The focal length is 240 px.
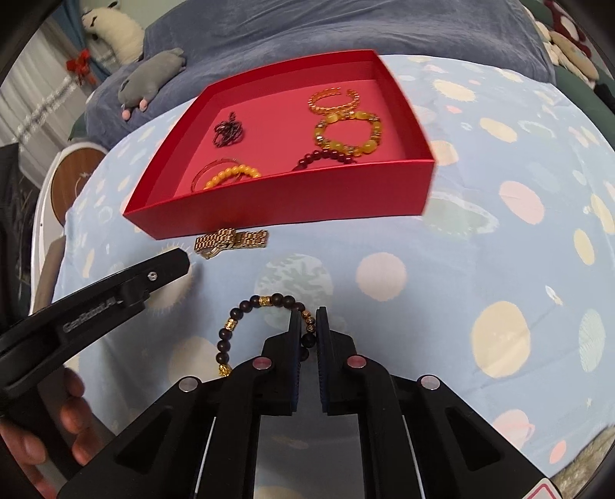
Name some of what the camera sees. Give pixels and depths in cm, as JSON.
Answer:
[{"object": "gold watch", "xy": [230, 240], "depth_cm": 16.9}, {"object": "red box", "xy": [291, 203], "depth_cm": 14.8}, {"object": "bedspread", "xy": [480, 245], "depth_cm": 12.8}]

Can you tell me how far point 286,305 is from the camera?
141 mm

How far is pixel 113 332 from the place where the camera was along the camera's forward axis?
0.562ft

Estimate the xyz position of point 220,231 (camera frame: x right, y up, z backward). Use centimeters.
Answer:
(-6.7, 2.1, -17.4)

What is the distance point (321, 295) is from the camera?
14.2cm

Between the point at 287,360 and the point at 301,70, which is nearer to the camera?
the point at 287,360

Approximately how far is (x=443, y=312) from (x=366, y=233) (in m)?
0.070

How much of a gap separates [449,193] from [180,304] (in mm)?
222

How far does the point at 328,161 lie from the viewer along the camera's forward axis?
0.630ft

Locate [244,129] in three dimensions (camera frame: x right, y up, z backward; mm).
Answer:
(-77, 155, -250)

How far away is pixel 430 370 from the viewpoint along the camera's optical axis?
0.352ft

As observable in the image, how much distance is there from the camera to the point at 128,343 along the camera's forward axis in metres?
0.162

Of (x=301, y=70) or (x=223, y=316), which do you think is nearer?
(x=223, y=316)

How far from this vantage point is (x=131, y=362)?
153 millimetres

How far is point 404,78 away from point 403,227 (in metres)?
0.261

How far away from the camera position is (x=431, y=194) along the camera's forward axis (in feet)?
0.504

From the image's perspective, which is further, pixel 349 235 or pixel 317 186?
pixel 349 235
